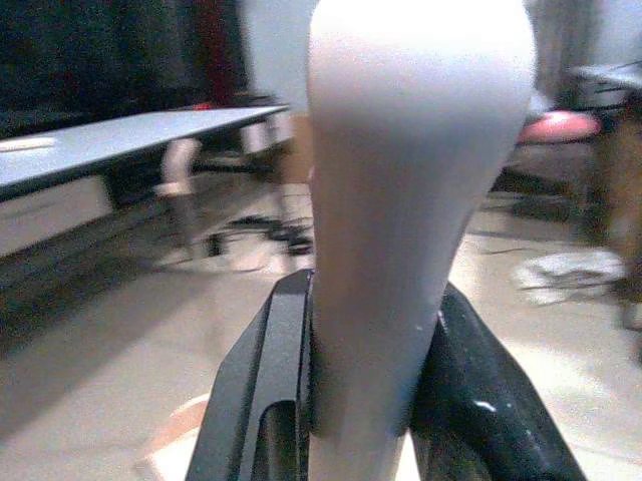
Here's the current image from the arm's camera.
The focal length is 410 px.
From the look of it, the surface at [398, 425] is 78 mm from the camera.
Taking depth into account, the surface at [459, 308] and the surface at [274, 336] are 33 mm apart.
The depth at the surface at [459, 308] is 73 mm.
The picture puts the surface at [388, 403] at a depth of 72 mm.
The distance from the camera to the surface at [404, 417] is 76 mm.
